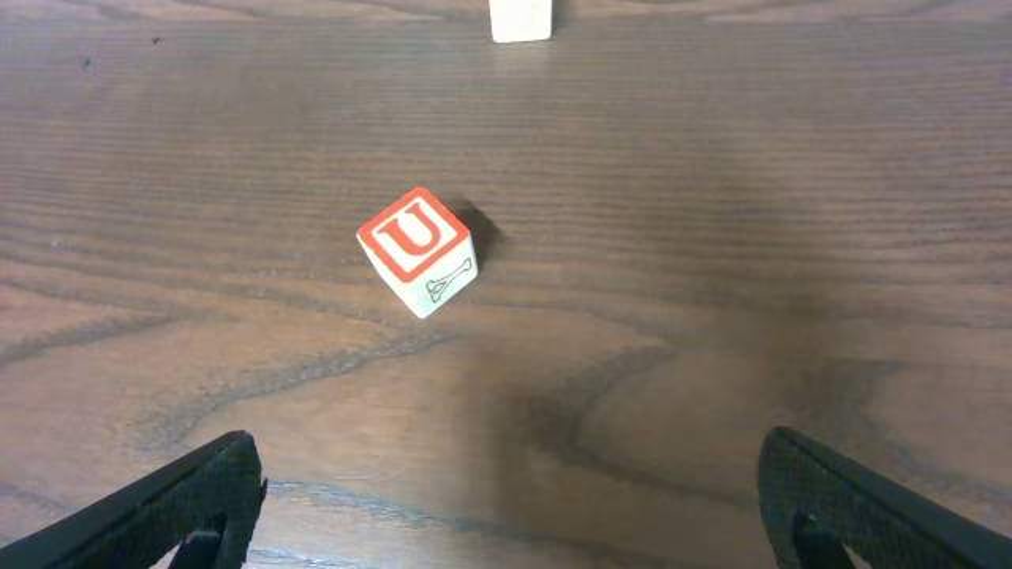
To grasp the block at (416, 239), what opening width is needed in centimetres?
3.3 cm.

